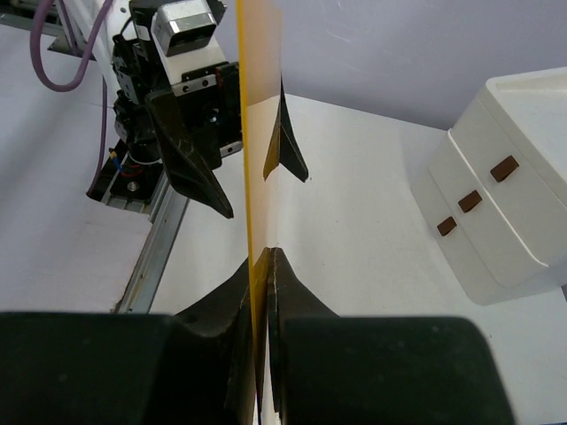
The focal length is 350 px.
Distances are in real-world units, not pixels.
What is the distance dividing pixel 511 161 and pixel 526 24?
1.264 feet

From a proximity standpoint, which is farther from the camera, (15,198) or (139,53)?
(15,198)

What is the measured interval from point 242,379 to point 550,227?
0.517m

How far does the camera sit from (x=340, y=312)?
537mm

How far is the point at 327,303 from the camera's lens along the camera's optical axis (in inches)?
21.34

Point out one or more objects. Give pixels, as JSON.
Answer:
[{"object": "thin orange sheet", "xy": [257, 133]}]

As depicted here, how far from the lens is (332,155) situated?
2.402ft

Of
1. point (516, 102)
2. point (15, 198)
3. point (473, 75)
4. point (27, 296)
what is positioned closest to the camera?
point (27, 296)

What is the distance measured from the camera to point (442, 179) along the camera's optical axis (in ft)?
2.014

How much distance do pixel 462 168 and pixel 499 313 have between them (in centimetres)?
25.5

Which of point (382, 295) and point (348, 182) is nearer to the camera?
point (382, 295)

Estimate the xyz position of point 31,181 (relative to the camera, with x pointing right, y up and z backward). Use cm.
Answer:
(-42.3, 6.2, -57.5)

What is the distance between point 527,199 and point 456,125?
17.7 cm

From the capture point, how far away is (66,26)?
0.755 meters

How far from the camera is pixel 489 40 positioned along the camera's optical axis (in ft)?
2.292

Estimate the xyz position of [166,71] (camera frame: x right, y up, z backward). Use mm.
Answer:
(-105, 131, -309)

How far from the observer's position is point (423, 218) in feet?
2.214

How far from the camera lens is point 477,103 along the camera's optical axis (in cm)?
53.1
